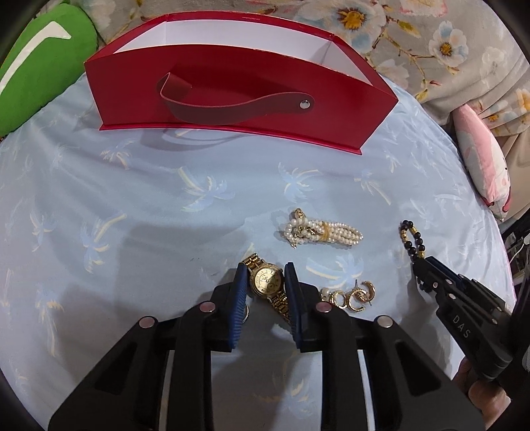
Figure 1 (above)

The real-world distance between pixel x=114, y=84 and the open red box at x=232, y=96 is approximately 12.1 cm.
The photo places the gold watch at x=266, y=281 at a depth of 12.2 cm.
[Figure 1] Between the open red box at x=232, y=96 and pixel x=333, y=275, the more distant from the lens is the open red box at x=232, y=96.
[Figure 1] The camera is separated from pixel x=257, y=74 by 14.3 cm.
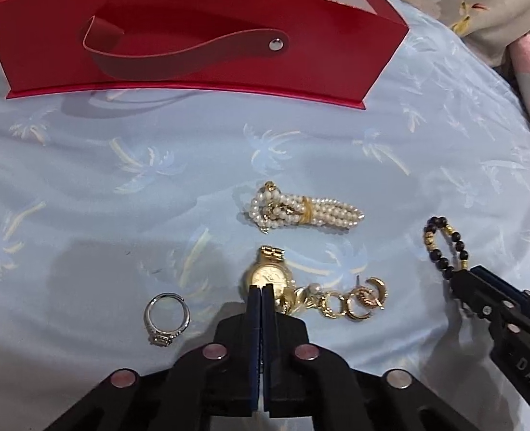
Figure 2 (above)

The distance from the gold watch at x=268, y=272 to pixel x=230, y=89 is 15.0 cm.
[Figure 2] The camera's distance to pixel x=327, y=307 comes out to 14.4 cm.
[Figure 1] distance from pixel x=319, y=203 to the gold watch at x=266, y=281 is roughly 8.6 cm
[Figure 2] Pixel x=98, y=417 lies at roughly 4.9 cm from the camera.
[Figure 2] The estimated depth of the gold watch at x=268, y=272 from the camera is 14.2 cm.
